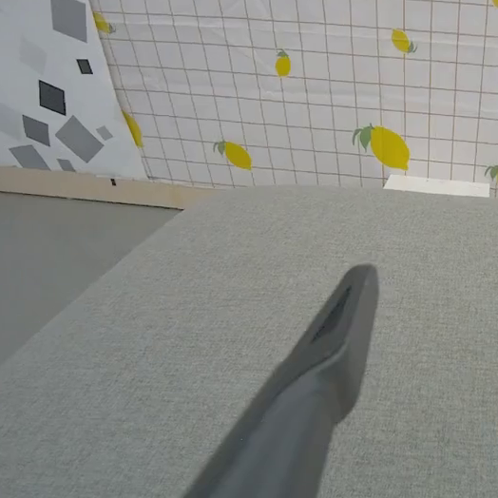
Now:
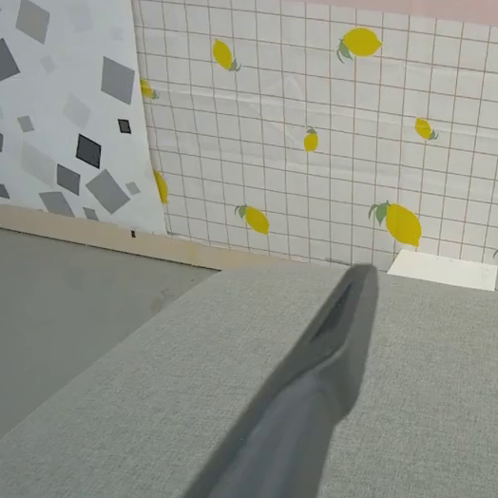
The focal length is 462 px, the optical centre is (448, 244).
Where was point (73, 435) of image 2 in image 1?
[67, 359]
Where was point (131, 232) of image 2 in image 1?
[111, 180]
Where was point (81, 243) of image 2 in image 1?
[61, 197]
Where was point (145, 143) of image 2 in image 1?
[110, 83]
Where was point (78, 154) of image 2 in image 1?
[41, 102]
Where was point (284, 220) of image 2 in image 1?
[266, 154]
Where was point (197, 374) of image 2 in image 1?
[187, 293]
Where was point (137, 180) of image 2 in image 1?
[107, 124]
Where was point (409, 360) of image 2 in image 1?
[404, 263]
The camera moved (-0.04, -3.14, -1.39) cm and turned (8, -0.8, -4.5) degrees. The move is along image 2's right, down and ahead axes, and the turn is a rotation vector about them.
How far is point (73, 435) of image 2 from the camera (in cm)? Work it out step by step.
Match in image 1: (67, 359)
Lens distortion: too large to triangulate
Estimated depth ~ 28.7 cm
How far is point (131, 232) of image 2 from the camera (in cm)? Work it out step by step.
Match in image 1: (111, 180)
Lens distortion: too large to triangulate
Estimated depth ~ 115.0 cm
